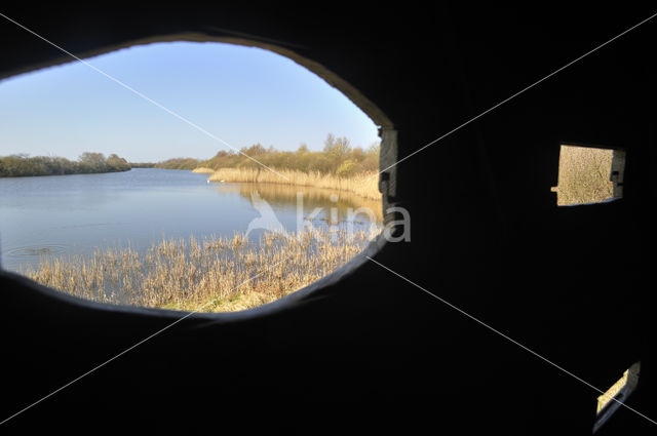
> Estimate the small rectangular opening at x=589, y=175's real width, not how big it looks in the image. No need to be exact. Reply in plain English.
I'd estimate 1 foot.
